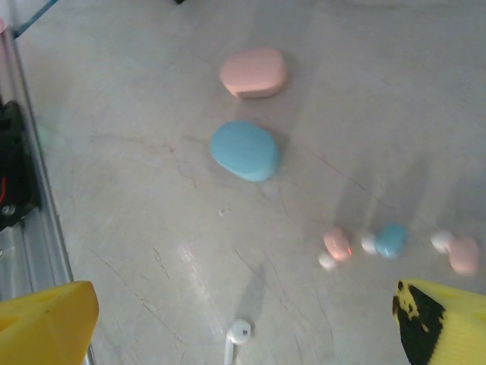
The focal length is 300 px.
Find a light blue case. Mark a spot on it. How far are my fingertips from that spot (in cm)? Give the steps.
Where the fingertips would meet: pixel (244, 296), depth: about 9.3 cm
Light blue case: pixel (244, 150), depth: about 23.6 cm
Ahead = object depth - fingertip depth = 23.6 - 9.3 = 14.3 cm
Right of the fingertips: about 0.3 cm
Down from the fingertips: about -6.1 cm
Distance = sqrt(ahead^2 + right^2 + down^2) = sqrt(14.3^2 + 0.3^2 + (-6.1)^2) = 15.5 cm
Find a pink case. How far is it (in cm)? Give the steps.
Position in the image: (253, 73)
Edge pixels: (220, 78), (286, 68)
Size in the image = sqrt((286 - 220)^2 + (78 - 68)^2) = 67 px
Real size: about 5.9 cm
Depth = focal length * real size / size in the image = 300 * 5.9 / 67 = 26.4 cm
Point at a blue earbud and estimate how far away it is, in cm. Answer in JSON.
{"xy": [391, 239], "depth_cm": 18.9}
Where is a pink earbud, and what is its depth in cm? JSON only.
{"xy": [336, 245], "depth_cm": 19.7}
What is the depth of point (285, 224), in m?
0.229
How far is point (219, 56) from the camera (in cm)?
31.6
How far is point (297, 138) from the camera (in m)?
0.249
